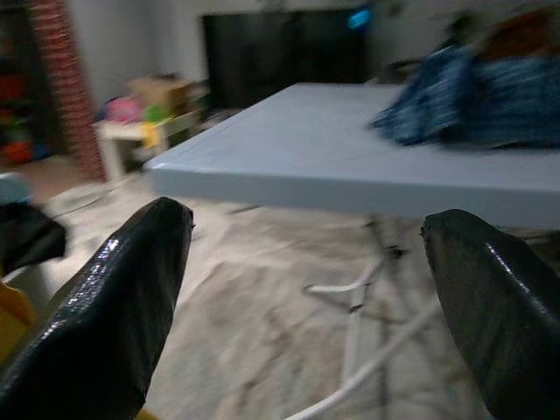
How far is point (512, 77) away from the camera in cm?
44.8

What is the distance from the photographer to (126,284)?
0.063m

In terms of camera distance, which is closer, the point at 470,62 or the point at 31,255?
the point at 470,62

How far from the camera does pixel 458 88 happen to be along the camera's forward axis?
41.9 centimetres

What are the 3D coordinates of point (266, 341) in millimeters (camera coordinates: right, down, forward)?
(-40, 397, 1046)

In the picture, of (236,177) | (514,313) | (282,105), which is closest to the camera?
(514,313)

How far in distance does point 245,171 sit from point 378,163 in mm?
157

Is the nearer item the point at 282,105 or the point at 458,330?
the point at 458,330

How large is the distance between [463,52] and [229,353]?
91.7 centimetres

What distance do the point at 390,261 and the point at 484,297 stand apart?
0.707 metres

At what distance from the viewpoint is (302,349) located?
3.337 feet

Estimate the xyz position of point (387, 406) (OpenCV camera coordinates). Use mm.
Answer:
(260, 483, 857)

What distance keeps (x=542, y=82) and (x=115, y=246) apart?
542mm

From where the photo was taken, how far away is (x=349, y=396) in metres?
0.764

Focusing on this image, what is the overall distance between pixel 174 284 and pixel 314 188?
1.051ft

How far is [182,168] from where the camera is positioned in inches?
17.46

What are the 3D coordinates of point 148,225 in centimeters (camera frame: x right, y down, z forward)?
(-2.9, 0.4, 7.7)

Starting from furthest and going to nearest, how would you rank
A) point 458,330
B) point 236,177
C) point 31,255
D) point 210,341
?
point 210,341 > point 31,255 > point 236,177 > point 458,330

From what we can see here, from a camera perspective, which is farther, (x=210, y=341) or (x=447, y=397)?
(x=210, y=341)

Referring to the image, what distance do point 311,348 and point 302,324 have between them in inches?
3.91

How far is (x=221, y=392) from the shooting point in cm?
90.3

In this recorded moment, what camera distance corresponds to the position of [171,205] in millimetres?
90

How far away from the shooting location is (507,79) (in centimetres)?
44.6
